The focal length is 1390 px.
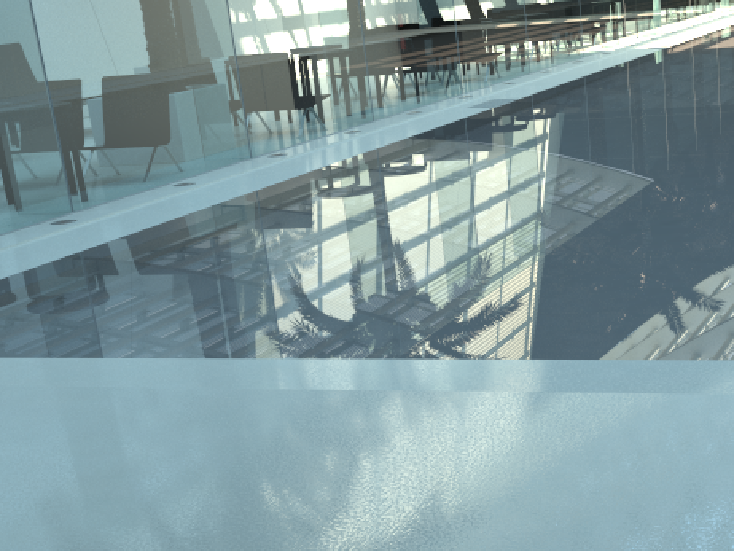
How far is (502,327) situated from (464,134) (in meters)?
8.33

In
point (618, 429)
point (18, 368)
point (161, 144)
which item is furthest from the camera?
point (161, 144)

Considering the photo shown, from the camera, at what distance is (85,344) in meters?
6.97

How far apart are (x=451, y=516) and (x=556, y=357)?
1.86 metres

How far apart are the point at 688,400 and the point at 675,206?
14.4 feet

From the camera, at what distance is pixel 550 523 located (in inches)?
151

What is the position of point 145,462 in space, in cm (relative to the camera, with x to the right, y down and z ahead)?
(-76, 65, 485)

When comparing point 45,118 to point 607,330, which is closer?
point 607,330

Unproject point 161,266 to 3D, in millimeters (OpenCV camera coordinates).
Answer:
(-1250, -32, 8865)

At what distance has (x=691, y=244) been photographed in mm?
7723

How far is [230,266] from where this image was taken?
8.61 meters

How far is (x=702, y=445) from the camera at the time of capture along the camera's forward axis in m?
4.32

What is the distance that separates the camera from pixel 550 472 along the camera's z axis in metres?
4.25

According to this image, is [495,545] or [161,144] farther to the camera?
[161,144]

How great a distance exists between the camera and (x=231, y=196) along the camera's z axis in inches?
460

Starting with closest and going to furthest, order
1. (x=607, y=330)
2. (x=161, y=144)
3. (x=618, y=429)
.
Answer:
1. (x=618, y=429)
2. (x=607, y=330)
3. (x=161, y=144)

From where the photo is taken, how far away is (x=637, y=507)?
3.87 m

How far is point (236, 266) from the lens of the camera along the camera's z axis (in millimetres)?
8590

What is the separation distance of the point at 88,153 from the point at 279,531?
26.1 ft

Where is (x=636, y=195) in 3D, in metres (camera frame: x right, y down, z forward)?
(1.85, -0.55, 9.61)

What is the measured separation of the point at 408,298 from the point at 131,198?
5.24 m

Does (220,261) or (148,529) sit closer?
(148,529)

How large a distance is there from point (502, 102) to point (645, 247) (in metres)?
9.97
